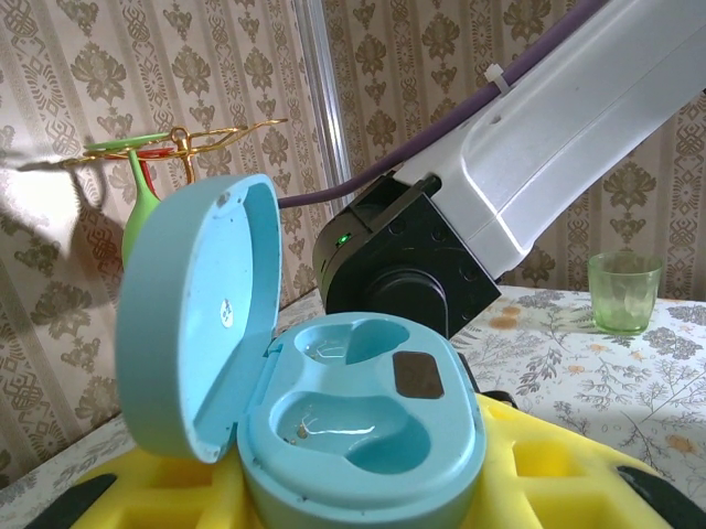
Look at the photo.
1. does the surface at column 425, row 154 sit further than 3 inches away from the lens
Yes
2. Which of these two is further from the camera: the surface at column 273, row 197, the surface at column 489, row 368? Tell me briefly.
Farther: the surface at column 489, row 368
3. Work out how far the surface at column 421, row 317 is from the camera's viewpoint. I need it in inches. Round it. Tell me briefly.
6 inches, roughly.
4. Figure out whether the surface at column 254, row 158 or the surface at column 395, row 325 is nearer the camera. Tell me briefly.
Should be the surface at column 395, row 325.
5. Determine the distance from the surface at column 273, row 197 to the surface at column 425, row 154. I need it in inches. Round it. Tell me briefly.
approx 5 inches
